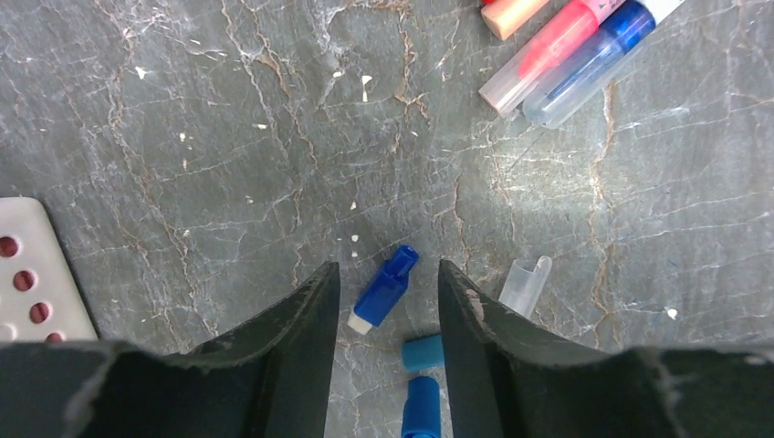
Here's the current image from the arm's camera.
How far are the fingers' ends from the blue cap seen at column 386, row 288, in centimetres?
1 cm.
